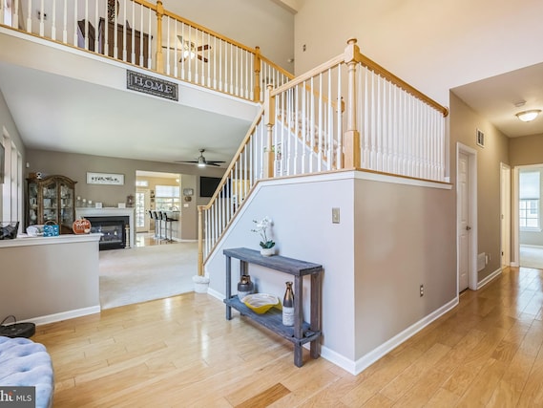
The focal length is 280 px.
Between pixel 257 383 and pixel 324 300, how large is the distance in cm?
78

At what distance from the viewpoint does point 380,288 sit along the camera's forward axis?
2281 millimetres

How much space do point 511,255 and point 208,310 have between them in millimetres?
6067

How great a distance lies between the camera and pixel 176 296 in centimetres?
378

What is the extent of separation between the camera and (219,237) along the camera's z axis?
3846 millimetres

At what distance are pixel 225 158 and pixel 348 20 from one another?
15.5ft

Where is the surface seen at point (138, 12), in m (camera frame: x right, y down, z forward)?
(-2.55, -3.68, 5.36)

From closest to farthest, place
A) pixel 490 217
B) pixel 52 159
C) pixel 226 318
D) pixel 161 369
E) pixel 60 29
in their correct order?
pixel 161 369 < pixel 226 318 < pixel 490 217 < pixel 60 29 < pixel 52 159

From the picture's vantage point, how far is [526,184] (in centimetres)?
797

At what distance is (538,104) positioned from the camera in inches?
150

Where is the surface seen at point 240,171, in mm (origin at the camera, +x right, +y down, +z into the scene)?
(-391, -418, 3574)

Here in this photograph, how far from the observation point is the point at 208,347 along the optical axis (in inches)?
95.7

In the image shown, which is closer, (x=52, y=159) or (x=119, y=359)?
(x=119, y=359)

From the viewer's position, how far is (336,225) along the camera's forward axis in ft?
7.11

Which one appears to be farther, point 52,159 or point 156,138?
point 52,159

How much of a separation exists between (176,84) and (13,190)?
371 centimetres

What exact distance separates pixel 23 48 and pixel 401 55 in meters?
4.52

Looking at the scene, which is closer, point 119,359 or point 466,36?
point 119,359

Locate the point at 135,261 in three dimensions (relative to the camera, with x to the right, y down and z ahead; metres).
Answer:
(-3.00, 1.26, 6.12)

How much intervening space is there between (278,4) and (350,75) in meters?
4.81

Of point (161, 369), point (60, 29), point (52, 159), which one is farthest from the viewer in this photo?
point (52, 159)

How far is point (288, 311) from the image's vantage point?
7.62 feet

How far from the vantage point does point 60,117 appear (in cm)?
442
